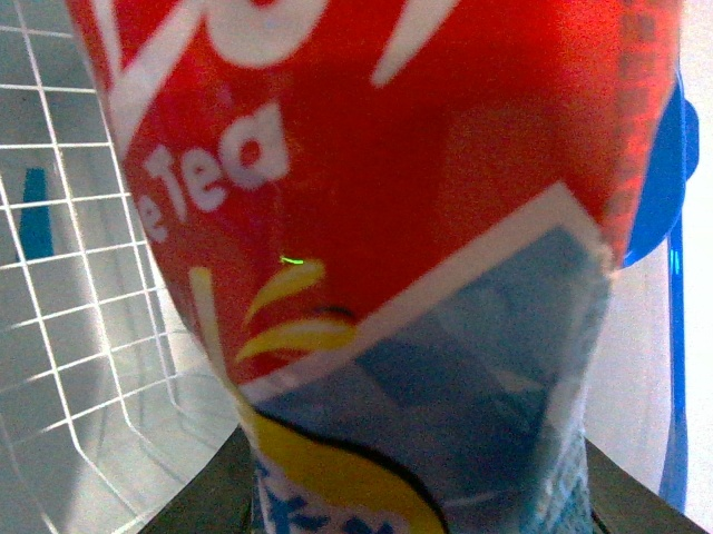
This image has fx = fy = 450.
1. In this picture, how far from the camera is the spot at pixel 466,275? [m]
0.086
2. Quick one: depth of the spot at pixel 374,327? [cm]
8.5
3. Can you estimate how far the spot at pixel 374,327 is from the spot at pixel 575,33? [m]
0.079
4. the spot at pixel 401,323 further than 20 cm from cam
No
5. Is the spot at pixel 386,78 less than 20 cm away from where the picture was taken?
Yes
